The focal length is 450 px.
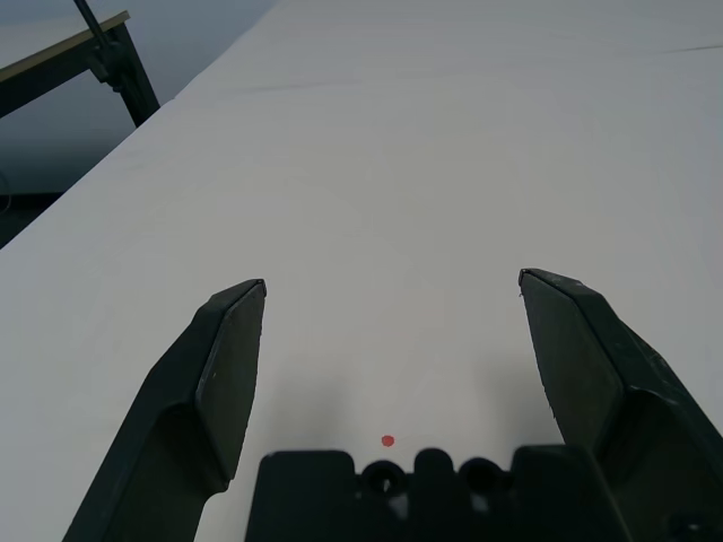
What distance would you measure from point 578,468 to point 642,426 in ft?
0.07

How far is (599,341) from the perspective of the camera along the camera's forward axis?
0.09 m

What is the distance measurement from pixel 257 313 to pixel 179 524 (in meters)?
0.05

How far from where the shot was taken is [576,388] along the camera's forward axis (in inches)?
3.62

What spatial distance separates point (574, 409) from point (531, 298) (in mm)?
33

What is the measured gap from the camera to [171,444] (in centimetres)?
7.5

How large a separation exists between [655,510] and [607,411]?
16 millimetres

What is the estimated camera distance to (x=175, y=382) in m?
0.08

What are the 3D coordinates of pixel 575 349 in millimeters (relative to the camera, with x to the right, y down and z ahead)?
(45, 16, 93)

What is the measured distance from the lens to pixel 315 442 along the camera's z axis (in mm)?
164

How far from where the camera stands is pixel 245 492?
15.2cm

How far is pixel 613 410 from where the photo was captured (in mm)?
77

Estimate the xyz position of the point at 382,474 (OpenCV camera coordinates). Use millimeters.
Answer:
(3, 29, 65)

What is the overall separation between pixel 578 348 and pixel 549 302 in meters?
0.02

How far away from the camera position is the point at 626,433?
78 mm

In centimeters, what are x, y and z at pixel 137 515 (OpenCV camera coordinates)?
(-3.3, 3.5, 6.4)

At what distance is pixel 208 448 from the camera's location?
3.23 inches
